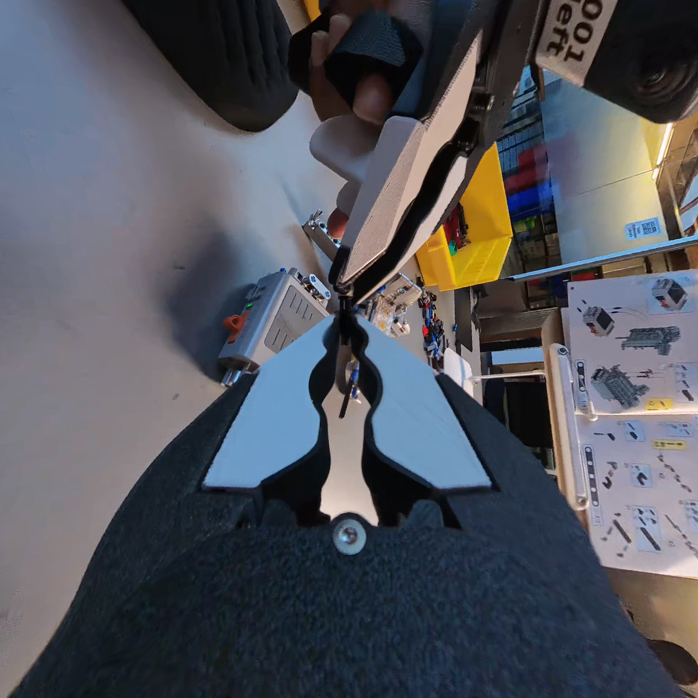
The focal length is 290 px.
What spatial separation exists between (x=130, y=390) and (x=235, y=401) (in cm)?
9.1

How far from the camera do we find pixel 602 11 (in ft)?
0.394

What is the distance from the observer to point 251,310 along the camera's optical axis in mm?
180

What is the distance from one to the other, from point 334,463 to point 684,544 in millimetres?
430

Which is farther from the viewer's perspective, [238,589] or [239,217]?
[239,217]

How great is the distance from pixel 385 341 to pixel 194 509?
79 mm

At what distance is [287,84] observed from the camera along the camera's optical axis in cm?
23.3

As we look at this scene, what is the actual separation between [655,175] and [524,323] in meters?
2.962

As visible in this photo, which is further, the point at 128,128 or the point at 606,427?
the point at 606,427

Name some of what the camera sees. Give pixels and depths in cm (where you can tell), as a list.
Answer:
- grey battery box (272, 321): 17.5 cm
- instruction sheet (634, 415): 37.2 cm
- yellow bin (472, 226): 62.2 cm
- short black axle (344, 328)

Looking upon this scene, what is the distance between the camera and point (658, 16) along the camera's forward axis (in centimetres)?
10.9

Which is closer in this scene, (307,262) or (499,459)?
(499,459)

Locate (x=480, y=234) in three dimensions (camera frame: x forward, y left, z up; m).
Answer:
(0.622, -0.278, 0.243)

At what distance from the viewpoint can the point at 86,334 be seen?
13.1 cm

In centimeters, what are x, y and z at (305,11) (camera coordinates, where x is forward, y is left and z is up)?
(28.7, 4.2, 33.1)

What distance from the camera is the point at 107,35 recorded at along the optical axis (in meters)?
0.149

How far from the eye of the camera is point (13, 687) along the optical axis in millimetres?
104

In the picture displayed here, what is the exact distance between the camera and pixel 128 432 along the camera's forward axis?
13.9 cm
